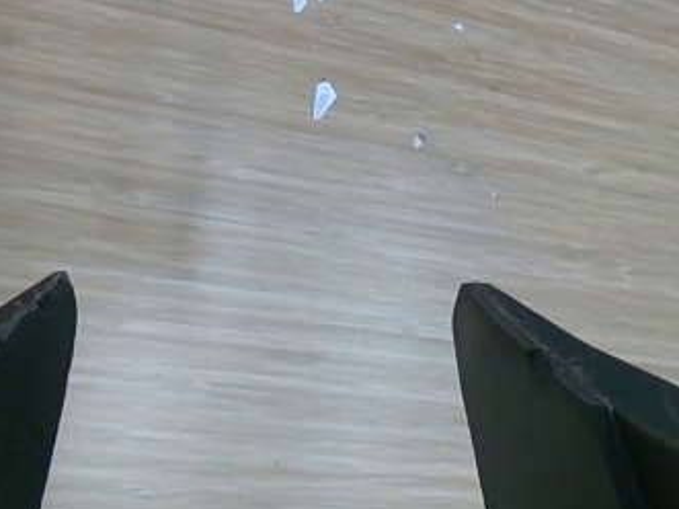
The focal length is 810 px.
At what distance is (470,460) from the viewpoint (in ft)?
1.243

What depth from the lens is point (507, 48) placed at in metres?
0.361

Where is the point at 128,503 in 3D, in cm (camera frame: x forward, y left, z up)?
(32.9, 8.6, -10.1)

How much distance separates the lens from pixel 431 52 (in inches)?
13.76

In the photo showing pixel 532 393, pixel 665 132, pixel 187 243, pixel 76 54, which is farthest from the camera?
pixel 665 132

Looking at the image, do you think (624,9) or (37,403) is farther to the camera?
(624,9)

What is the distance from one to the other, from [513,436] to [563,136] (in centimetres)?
28.1

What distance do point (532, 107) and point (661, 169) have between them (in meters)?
0.077

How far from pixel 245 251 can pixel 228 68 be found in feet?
0.246

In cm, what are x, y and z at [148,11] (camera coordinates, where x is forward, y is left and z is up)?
(30.8, 7.5, 9.6)

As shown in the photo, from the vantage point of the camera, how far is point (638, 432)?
0.081 meters

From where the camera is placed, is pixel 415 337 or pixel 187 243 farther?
pixel 415 337

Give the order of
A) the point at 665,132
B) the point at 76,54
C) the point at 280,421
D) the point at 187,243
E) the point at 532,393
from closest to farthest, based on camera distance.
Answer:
the point at 532,393, the point at 76,54, the point at 187,243, the point at 280,421, the point at 665,132

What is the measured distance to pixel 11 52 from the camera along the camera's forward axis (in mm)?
293

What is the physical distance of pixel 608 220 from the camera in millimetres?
389

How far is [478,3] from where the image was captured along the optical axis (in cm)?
35.4

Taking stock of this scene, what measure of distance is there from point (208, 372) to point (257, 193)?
0.076 m

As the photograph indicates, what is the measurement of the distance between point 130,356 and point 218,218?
2.58 inches

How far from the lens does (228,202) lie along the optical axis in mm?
328

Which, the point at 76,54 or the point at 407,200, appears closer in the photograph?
the point at 76,54

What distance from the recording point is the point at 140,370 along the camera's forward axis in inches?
12.76

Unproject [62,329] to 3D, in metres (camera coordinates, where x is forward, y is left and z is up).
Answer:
(0.138, 0.048, -0.013)

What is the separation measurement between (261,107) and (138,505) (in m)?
0.170
